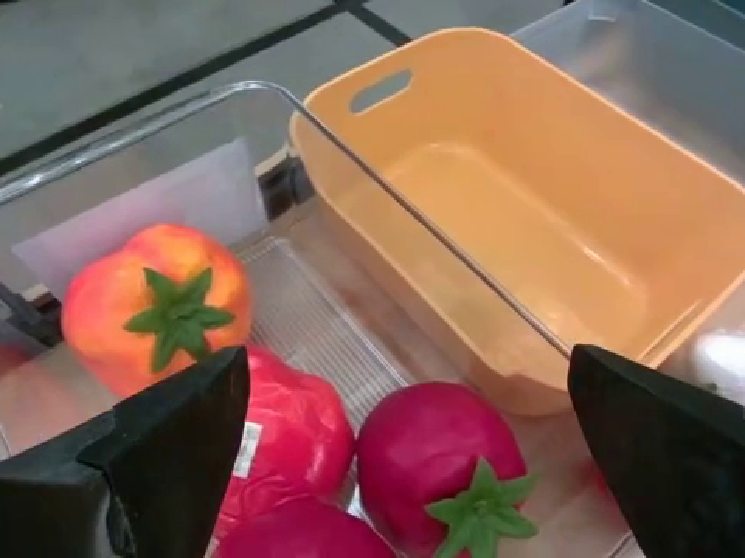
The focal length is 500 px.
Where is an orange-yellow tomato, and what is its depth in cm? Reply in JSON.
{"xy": [157, 303], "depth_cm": 20.4}
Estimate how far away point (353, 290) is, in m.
0.288
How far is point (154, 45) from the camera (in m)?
1.780
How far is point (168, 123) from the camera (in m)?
0.225
